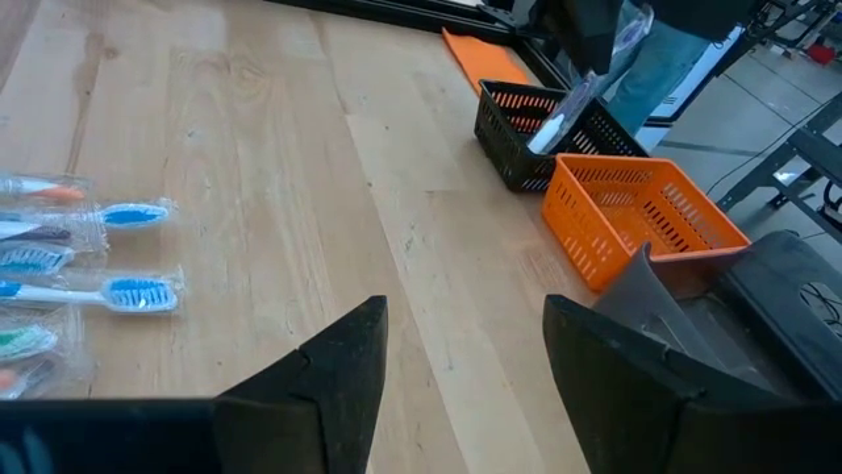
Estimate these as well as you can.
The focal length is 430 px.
Input: How far must the end effector move forward until its tips are level with the orange bin located at (624, 203) in inches?
Output: 12.5 inches.
Input: Please report the distance between the fingertips and the toothbrush located at (126, 295). (Unit: inches)
Output: 7.1 inches.
Input: Lateral shift needed to align the end effector with the orange bin located at (624, 203) in inches?
Output: 7.6 inches to the right.
